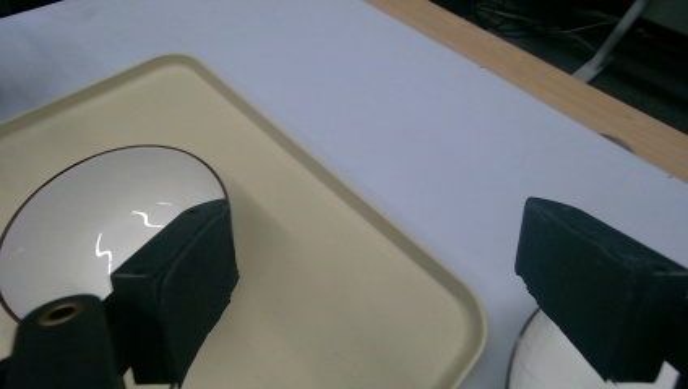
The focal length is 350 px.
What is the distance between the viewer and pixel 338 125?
32.3cm

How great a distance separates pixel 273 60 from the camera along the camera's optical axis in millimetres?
372

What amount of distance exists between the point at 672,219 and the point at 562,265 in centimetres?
29.9

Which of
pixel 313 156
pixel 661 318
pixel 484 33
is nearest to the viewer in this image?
pixel 661 318

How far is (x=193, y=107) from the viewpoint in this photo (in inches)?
12.80

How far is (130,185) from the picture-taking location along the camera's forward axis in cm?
21.8

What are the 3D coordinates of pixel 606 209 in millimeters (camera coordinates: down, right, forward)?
(13, 213, 284)

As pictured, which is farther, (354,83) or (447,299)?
(354,83)

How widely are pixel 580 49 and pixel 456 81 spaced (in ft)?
5.231

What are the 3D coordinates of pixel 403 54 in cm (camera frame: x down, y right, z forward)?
(-15.4, 6.6, 38.7)

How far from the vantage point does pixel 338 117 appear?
33.0cm

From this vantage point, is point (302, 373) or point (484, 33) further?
point (484, 33)

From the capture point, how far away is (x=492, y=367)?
0.711 feet

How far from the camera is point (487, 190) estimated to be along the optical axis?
29.0 cm

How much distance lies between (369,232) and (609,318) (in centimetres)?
19.7

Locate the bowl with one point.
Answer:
(90, 211)

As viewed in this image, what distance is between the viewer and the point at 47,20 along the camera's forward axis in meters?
0.395

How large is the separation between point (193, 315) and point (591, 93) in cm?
47.1
